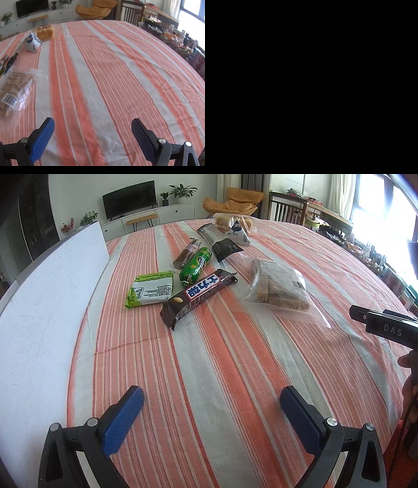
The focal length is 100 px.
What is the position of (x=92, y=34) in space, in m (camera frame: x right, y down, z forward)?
(-0.032, -0.180, 0.353)

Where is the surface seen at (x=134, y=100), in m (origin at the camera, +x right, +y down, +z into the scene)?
(0.055, 0.028, 0.167)

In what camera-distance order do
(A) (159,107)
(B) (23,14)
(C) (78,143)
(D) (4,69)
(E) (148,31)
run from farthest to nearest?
(B) (23,14)
(E) (148,31)
(D) (4,69)
(A) (159,107)
(C) (78,143)

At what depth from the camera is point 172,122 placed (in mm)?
141

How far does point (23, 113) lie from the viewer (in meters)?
0.123

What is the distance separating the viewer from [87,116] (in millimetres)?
138

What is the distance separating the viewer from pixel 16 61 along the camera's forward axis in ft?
0.698

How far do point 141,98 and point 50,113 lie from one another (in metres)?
0.148

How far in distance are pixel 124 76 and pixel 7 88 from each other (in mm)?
223

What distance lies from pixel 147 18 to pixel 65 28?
1.696 meters

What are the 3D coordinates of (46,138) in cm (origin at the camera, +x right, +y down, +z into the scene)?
(-5.3, 5.3, 7.8)

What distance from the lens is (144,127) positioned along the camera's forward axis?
86 mm

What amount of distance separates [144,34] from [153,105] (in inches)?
16.34

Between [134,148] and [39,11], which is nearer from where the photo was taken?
[134,148]

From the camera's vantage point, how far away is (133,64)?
0.239 meters

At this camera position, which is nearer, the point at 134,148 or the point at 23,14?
the point at 134,148

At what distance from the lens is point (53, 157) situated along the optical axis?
3.59 inches

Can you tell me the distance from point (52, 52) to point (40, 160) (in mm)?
247

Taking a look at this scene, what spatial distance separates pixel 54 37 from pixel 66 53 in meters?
0.133

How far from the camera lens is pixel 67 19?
221.0 cm

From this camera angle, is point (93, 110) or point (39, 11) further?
point (39, 11)

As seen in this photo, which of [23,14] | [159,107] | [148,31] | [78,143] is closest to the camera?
[78,143]

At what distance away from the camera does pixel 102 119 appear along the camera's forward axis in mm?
137
